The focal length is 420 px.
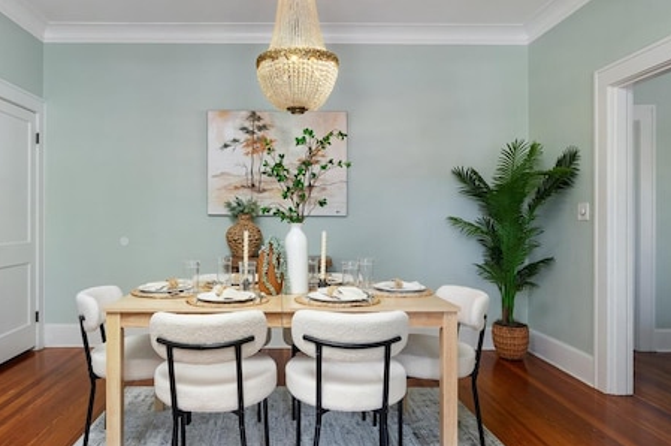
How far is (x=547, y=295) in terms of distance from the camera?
12.5 feet

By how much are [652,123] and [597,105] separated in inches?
48.0

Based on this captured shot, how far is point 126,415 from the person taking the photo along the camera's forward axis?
8.07ft

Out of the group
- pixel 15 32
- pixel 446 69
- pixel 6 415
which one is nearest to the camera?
pixel 6 415

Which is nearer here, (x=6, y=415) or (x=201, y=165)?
(x=6, y=415)

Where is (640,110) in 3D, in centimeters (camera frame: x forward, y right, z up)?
(408, 263, 99)

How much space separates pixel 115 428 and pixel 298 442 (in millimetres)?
852

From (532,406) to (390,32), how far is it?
313 cm

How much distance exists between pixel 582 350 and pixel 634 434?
0.90 m

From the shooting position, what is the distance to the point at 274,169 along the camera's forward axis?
6.66 feet

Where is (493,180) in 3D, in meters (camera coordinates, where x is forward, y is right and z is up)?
(3.97, 1.37, 0.38)

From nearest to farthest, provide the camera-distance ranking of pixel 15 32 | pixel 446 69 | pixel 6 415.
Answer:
pixel 6 415 < pixel 15 32 < pixel 446 69

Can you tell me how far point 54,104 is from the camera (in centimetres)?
355

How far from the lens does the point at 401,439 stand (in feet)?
7.07

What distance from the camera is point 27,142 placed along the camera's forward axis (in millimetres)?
3327

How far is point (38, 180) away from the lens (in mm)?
3457

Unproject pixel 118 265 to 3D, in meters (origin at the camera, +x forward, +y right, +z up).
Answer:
(3.64, -1.98, -0.39)

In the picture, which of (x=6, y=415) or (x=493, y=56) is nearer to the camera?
(x=6, y=415)

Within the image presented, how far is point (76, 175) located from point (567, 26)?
430 centimetres

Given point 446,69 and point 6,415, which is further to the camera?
point 446,69

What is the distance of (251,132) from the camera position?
3.75 m

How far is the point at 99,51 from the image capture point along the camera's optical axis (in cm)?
360

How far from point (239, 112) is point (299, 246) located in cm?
205
